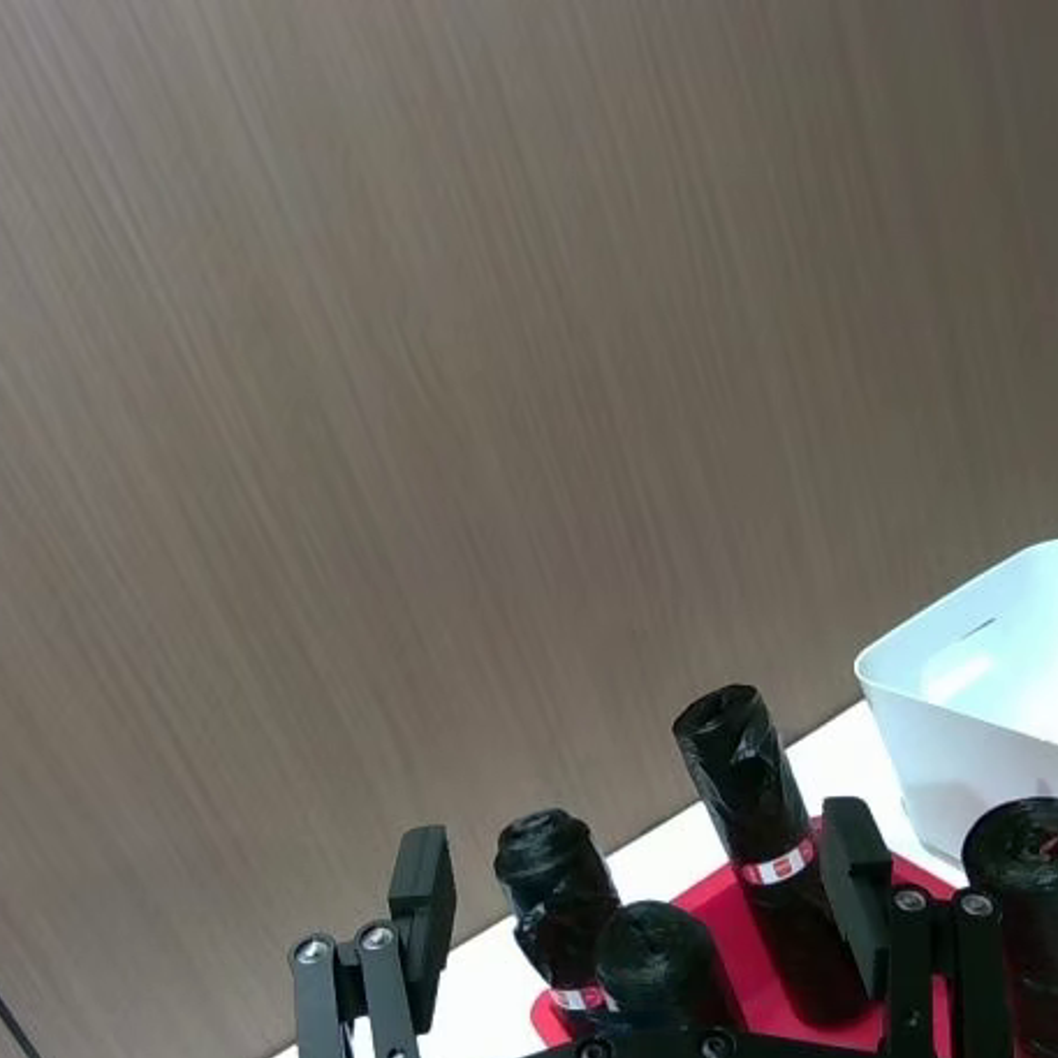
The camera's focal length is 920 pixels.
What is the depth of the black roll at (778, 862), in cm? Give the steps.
Actual span ≈ 16.2 cm
Edges: (709, 695), (844, 1020)
Apparent span = sqrt((844 - 709)^2 + (1020 - 695)^2) = 352 px
Distance = focal length * actual span / apparent span = 920 * 16.2 / 352 = 42.3 cm
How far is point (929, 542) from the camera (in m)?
0.703
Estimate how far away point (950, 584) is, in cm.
71.9
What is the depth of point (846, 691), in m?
0.687
